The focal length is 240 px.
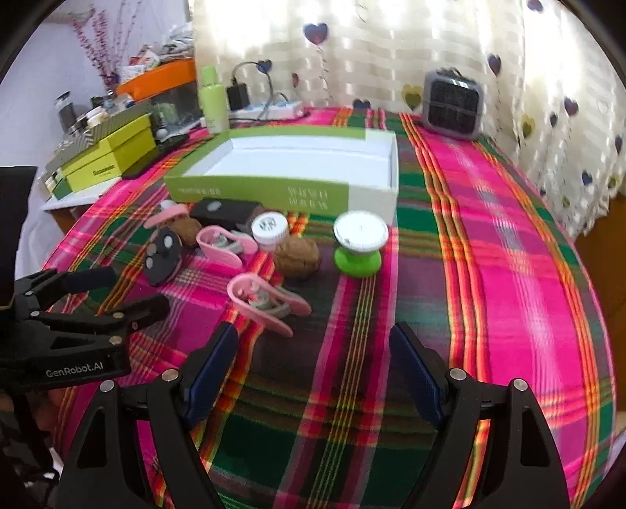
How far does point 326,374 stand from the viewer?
118 millimetres

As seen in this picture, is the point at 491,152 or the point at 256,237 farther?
the point at 491,152

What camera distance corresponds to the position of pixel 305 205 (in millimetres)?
201

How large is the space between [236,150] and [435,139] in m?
0.339

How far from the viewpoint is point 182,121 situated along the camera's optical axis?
542mm

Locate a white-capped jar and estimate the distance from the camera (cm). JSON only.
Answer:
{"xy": [270, 229], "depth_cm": 17.0}

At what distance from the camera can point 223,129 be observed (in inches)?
16.13

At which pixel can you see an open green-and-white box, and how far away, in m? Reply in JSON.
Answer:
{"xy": [254, 192], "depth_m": 0.204}

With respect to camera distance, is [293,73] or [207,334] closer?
[207,334]

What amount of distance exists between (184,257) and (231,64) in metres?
0.651

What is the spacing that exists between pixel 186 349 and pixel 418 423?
141mm

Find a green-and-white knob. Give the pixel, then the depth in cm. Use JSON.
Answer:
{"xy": [360, 245], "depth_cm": 13.8}

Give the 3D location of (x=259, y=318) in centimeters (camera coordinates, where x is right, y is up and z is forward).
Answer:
(-2.9, -3.2, 13.3)

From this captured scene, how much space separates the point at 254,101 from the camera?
0.579 meters

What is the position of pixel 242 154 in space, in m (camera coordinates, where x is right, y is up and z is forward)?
(-0.098, 0.156, 0.314)

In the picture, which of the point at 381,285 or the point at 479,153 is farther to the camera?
the point at 479,153

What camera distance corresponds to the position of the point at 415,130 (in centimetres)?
37.7

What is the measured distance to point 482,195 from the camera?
0.224m

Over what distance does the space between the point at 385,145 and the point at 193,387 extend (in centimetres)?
30.9

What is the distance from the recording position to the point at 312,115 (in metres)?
0.455
